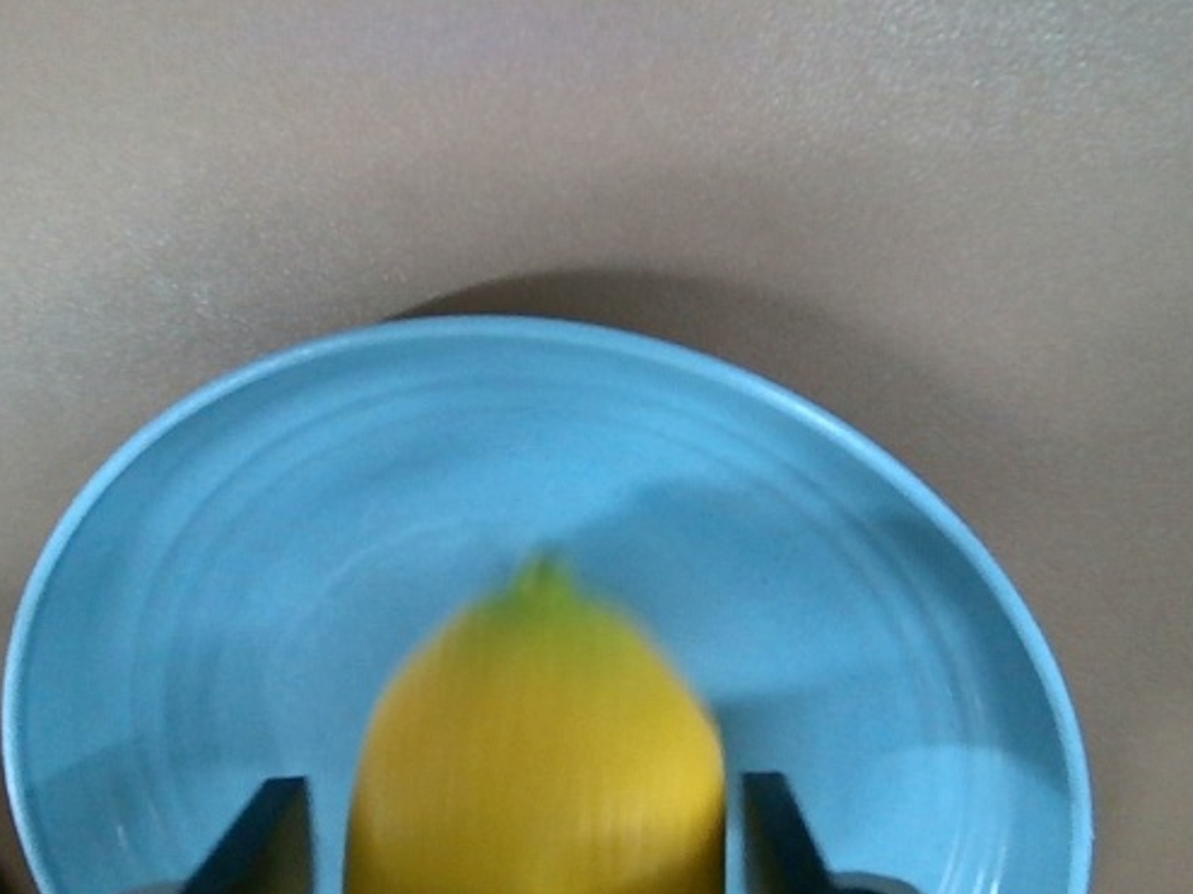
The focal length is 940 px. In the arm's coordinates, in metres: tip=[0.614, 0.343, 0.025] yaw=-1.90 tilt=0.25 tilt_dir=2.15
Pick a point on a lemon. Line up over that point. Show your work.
Lemon: at (536, 822)
Where the gripper would land: (527, 803)
Error right in the picture ≈ 0.007 m
Error up in the picture ≈ 0.018 m, ignoring height (the point only appears below the landing spot because of the viewpoint)
Picture right, in the arm's axes = (cos(yaw), sin(yaw)) = (cos(-1.90), sin(-1.90)) = (-0.323, -0.946)
Picture up, in the arm's axes = (-sin(yaw), cos(yaw)) = (0.946, -0.323)
Move = error right × picture right + error up × picture up = 0.007 × (-0.323, -0.946) + 0.018 × (0.946, -0.323) = (0.015, -0.012) m
Target = tip + move = (0.614, 0.343) + (0.015, -0.012) = (0.629, 0.331) m
Length of the move = √(0.015² + (-0.012)²) = 0.019 m
Lined up before the move (within 0.02 m)? 0.019 < 0.02, so yes
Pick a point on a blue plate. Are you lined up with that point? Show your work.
Blue plate: at (295, 557)
Where the gripper would land: (527, 803)
Error right in the picture ≈ -0.052 m
Error up in the picture ≈ 0.032 m
Picture right, in the arm's axes = (cos(yaw), sin(yaw)) = (cos(-1.90), sin(-1.90)) = (-0.323, -0.946)
Picture up, in the arm's axes = (-sin(yaw), cos(yaw)) = (0.946, -0.323)
Move = error right × picture right + error up × picture up = -0.052 × (-0.323, -0.946) + 0.032 × (0.946, -0.323) = (0.047, 0.039) m
Target = tip + move = (0.614, 0.343) + (0.047, 0.039) = (0.661, 0.382) m
Length of the move = √(0.047² + 0.039²) = 0.061 m
Lined up (within 0.02 m)? 0.061 ≥ 0.02, so no
